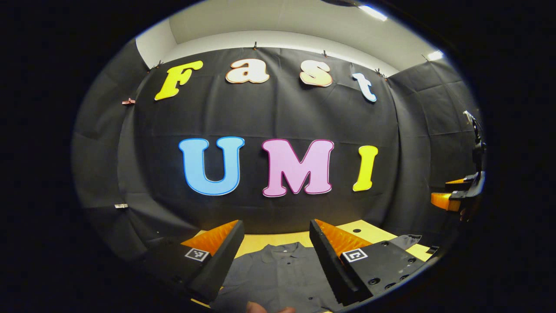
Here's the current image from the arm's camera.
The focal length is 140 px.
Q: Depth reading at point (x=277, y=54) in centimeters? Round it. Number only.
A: 62
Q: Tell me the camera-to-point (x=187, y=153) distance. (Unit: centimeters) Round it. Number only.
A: 58
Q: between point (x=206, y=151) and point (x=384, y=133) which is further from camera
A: point (x=384, y=133)
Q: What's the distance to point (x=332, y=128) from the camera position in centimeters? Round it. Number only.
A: 67
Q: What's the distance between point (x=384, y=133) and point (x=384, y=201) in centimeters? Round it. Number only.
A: 55
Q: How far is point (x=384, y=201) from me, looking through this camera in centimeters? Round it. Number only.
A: 75
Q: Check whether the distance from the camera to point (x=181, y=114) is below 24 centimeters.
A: Nope.
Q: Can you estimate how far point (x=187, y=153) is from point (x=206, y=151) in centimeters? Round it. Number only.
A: 11
